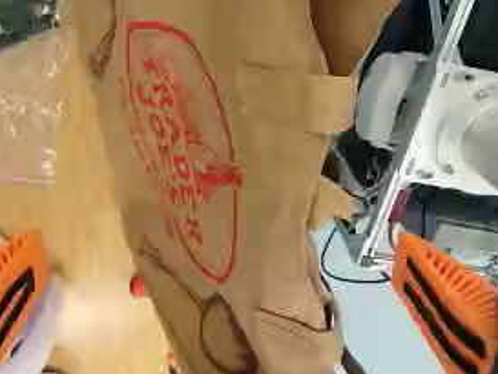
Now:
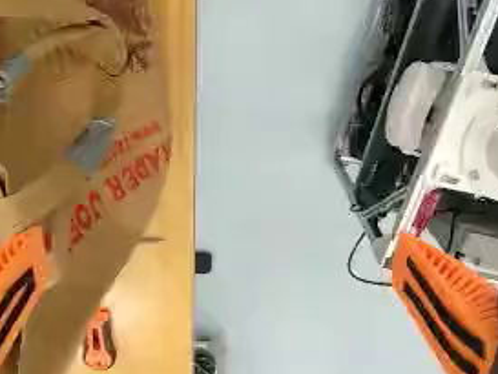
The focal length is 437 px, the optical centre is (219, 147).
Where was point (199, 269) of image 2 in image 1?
hidden
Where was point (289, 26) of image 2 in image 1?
hidden
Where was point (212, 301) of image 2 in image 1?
hidden
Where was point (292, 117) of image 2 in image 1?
hidden
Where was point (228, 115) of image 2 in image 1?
hidden
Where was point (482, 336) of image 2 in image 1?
on the gripper
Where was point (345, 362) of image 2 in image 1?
[362, 352]
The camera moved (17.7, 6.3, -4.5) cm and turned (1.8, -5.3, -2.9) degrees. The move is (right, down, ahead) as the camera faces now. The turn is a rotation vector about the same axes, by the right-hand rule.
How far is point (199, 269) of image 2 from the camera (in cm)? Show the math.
Match in image 1: hidden, so can't triangulate
Depth ≈ 143.2 cm
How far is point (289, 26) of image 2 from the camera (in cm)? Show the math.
Match in image 1: hidden, so can't triangulate
Depth ≈ 119.3 cm
